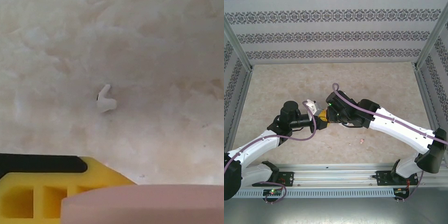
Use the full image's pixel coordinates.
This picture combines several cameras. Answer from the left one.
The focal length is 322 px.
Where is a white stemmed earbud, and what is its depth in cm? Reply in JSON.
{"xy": [105, 99], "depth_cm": 35.3}
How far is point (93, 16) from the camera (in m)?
0.382
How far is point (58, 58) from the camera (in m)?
0.397
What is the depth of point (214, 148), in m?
0.312
